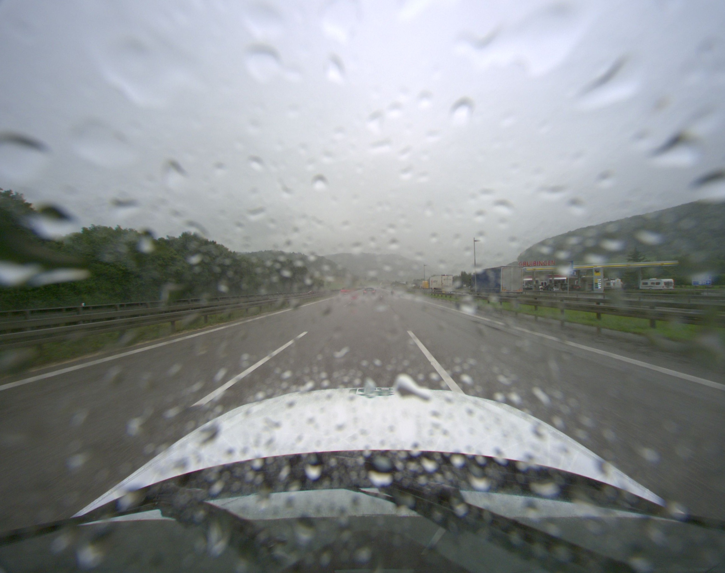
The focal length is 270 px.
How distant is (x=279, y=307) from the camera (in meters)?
21.0

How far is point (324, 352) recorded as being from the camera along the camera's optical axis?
248 inches

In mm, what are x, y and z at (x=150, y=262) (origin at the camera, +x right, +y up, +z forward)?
(-30614, 3073, 38262)

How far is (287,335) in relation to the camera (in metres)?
8.69

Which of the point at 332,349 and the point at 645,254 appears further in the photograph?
the point at 645,254

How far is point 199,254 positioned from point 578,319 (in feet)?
178

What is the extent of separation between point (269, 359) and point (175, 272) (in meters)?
44.9

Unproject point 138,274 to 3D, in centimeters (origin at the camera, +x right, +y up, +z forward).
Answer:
(-2975, 132, 3522)

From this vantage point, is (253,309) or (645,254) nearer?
(253,309)

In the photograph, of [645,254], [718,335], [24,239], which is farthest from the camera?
[645,254]

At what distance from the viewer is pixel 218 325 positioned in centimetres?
1179

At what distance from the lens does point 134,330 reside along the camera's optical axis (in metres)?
9.09

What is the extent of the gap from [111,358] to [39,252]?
33.2 metres

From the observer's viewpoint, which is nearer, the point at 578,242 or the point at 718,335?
the point at 718,335

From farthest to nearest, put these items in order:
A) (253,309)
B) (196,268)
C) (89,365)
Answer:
(196,268) → (253,309) → (89,365)

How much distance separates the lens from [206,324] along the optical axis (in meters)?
11.4

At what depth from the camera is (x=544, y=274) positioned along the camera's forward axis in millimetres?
19062

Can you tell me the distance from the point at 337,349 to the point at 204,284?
5085 centimetres

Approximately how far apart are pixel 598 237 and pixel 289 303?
22931 mm

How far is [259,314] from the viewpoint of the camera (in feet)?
53.4

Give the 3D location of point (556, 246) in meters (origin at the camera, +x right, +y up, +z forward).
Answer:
(12.97, 2.63, 18.58)

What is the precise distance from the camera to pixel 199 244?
49021mm

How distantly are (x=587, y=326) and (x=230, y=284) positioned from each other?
6063 cm
